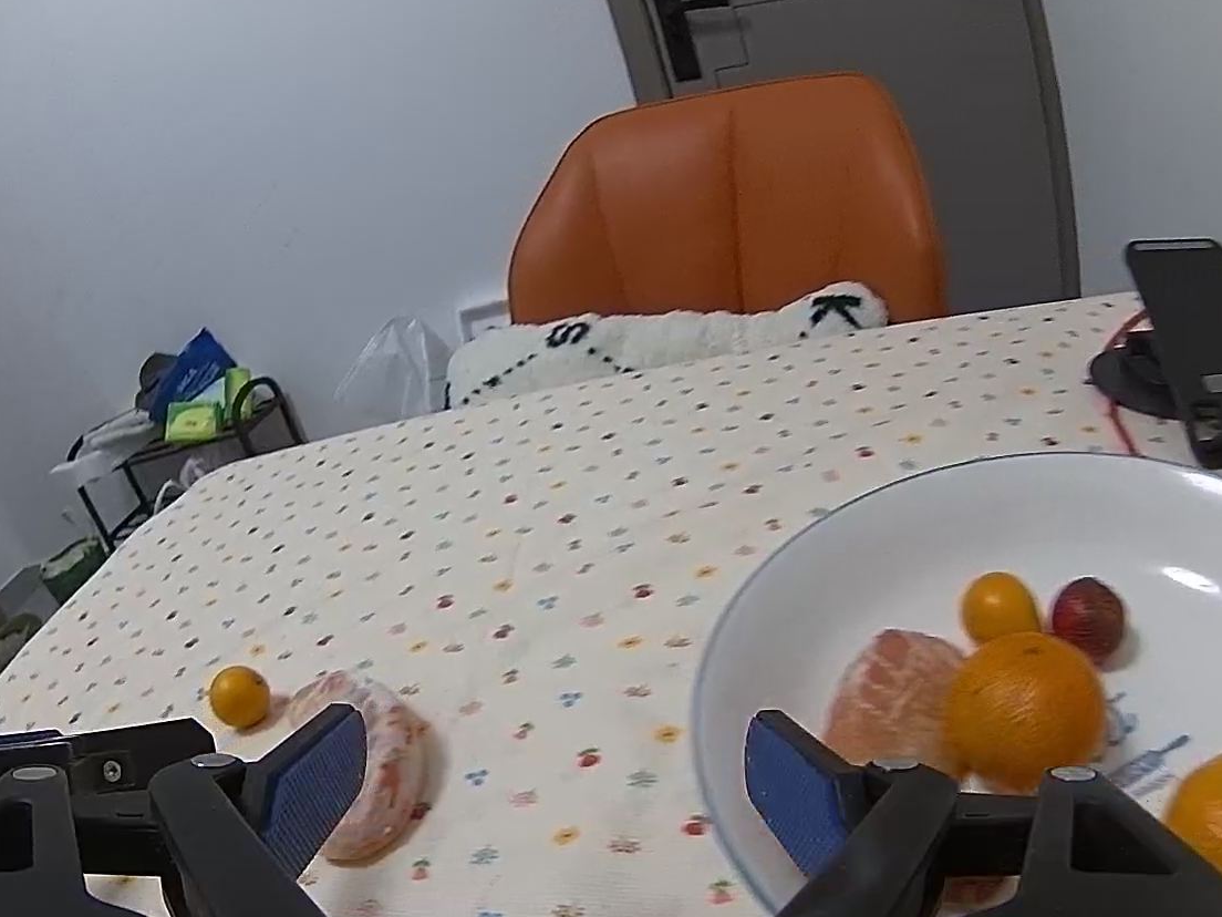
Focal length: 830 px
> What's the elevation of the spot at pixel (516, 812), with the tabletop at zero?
Its height is 0 millimeters.
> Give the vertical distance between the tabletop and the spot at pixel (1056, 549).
It's 18 millimeters up.
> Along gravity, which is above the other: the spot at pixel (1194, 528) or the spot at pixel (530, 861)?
The spot at pixel (1194, 528) is higher.
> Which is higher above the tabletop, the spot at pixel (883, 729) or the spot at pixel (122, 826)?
The spot at pixel (122, 826) is higher.
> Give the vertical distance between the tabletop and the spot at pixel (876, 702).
Its height is 27 millimeters.
